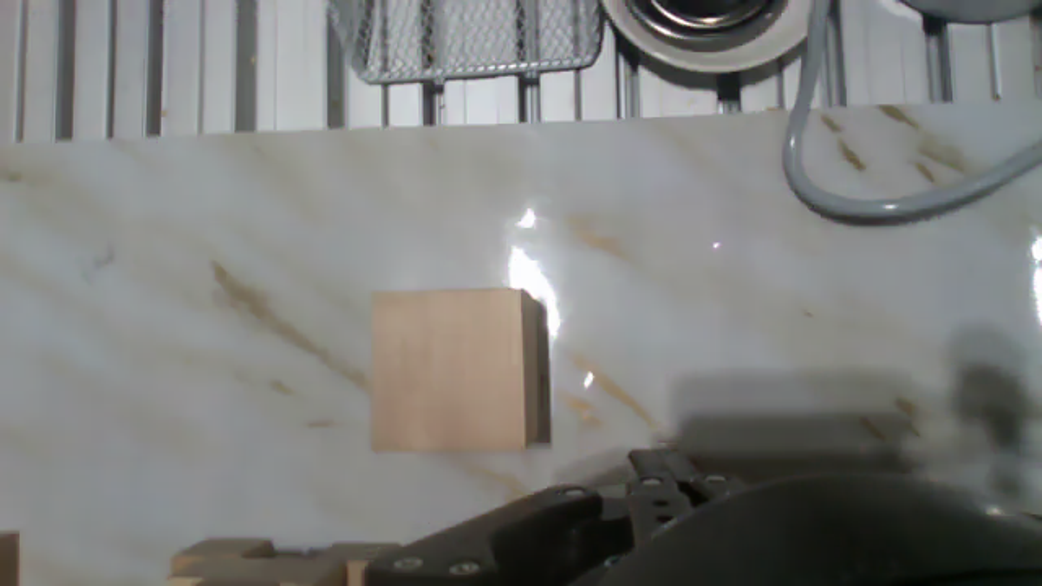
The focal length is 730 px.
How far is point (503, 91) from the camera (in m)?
0.337
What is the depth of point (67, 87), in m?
0.357
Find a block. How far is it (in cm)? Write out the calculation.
Location: (461, 344)
Edges: (460, 290), (460, 450)
Size in the image = 450 - 290 = 160 px
Actual size ~ 5.7 cm
Depth = focal length * actual size / size in the image = 730 * 5.7 / 160 = 26.0 cm
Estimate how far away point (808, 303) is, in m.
0.313
